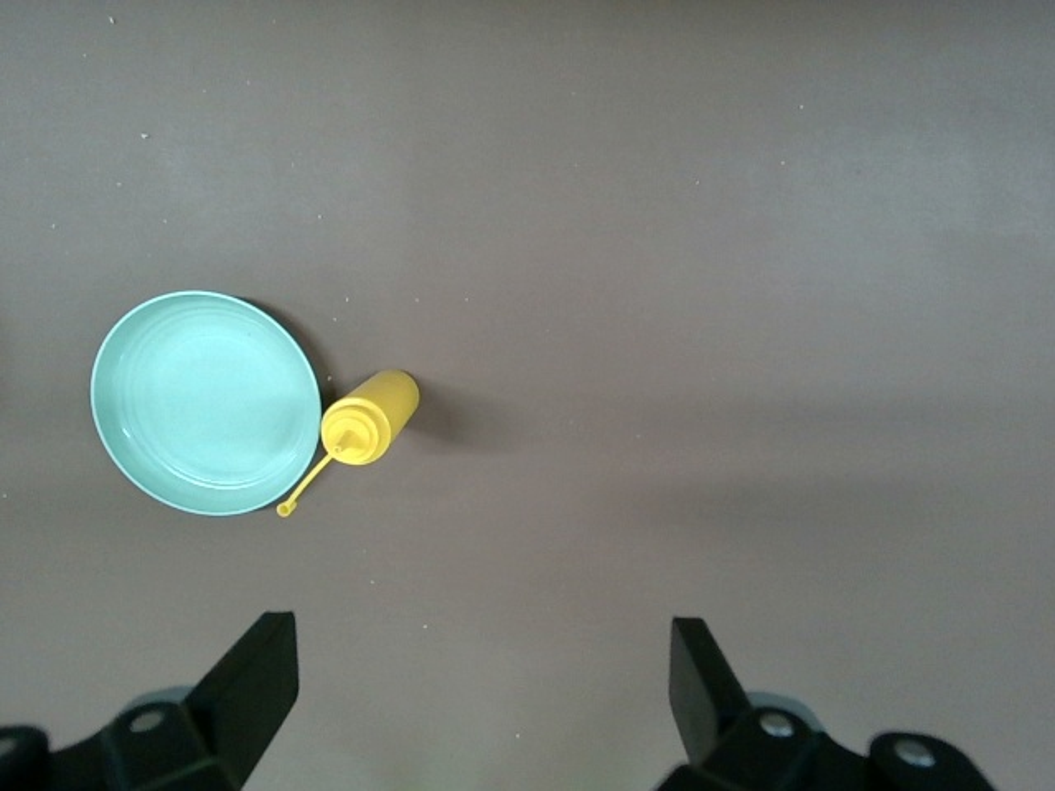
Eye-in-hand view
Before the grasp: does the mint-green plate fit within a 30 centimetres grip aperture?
yes
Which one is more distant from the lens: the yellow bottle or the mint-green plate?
the mint-green plate
